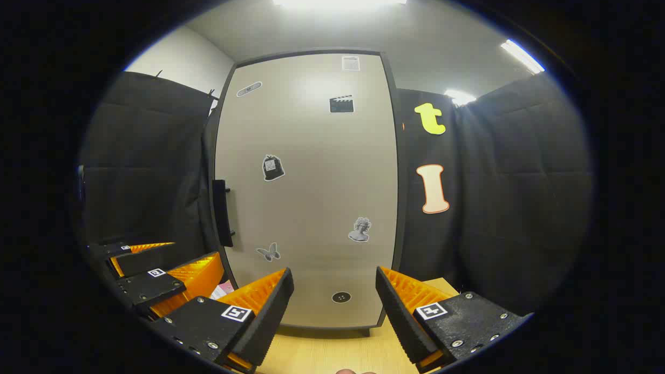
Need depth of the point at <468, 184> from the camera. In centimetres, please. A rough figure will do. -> 72cm, roughly.
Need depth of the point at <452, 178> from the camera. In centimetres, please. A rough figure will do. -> 83cm, roughly.
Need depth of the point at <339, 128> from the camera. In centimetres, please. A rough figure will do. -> 29cm, roughly.
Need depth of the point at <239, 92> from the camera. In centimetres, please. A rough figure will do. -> 30cm, roughly.
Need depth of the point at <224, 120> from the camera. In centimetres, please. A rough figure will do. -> 30cm, roughly.
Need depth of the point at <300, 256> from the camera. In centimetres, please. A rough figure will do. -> 30cm, roughly.
